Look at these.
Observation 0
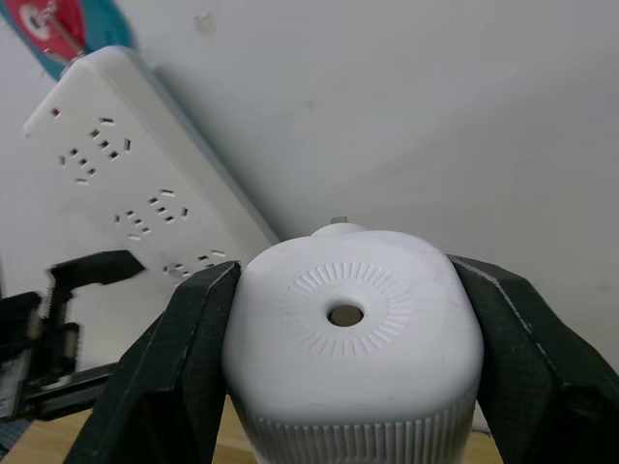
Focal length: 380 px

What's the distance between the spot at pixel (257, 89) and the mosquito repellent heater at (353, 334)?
146 mm.
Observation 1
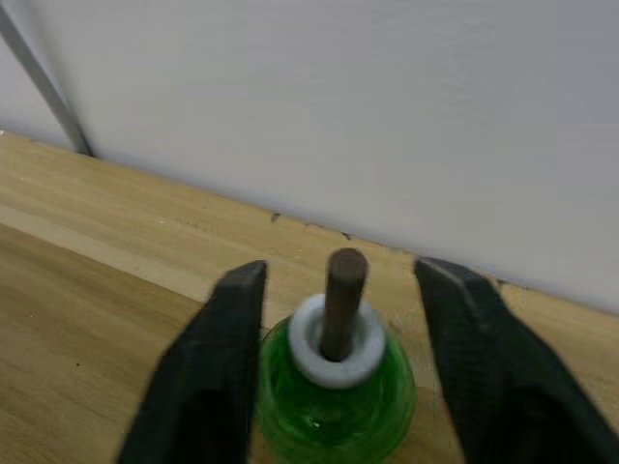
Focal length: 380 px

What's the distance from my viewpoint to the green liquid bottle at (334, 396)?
87 mm.
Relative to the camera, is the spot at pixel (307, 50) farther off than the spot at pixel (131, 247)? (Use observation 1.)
No.
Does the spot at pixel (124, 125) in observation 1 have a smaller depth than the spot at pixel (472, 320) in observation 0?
No.
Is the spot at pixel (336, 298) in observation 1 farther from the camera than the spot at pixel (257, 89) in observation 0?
No.
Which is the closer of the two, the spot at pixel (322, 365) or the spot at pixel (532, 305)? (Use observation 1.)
The spot at pixel (322, 365).
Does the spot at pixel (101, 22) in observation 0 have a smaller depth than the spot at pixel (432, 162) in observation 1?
No.
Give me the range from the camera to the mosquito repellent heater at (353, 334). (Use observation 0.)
77 mm.
